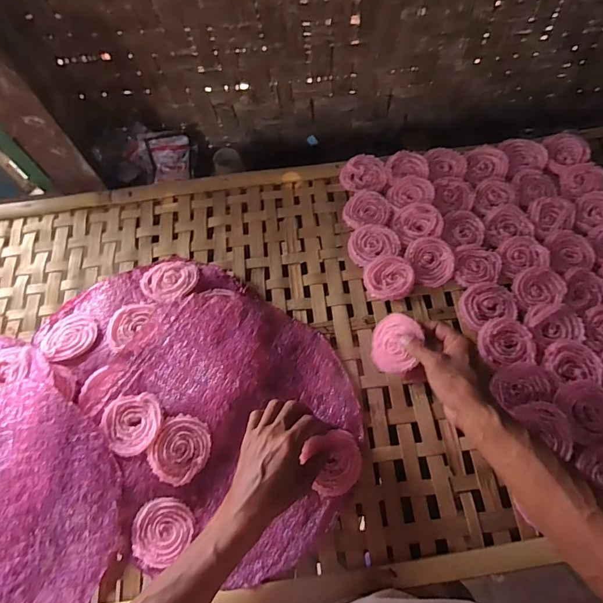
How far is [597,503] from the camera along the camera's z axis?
1.098ft

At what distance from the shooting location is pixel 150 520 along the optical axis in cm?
47.0

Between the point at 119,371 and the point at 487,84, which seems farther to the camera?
the point at 487,84

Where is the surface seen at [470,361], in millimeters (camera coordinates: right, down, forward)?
(186, 66, 427)

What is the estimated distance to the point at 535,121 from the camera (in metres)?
0.811

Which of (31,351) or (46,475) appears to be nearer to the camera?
(46,475)

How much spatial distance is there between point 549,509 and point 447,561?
0.136m

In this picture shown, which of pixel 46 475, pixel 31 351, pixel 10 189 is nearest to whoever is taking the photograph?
pixel 46 475

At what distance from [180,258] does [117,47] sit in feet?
1.153

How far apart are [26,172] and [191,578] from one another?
2.442 feet

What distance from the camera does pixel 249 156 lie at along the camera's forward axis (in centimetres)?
86.7

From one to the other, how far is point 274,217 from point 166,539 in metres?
0.463

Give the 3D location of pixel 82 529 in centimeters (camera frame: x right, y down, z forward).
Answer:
(-25.1, 26.2, 46.5)

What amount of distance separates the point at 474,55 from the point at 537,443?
657mm

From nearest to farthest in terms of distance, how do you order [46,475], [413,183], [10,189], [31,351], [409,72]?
[46,475] → [31,351] → [413,183] → [409,72] → [10,189]

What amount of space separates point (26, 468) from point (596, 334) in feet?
2.415

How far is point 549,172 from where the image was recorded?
2.054ft

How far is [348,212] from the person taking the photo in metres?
0.631

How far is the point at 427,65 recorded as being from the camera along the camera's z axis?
0.701 metres

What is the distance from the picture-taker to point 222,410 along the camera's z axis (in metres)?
0.505

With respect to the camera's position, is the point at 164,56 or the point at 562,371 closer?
the point at 562,371

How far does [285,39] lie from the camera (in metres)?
0.647

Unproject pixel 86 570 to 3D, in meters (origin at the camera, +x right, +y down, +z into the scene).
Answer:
(-0.239, 0.300, 0.451)
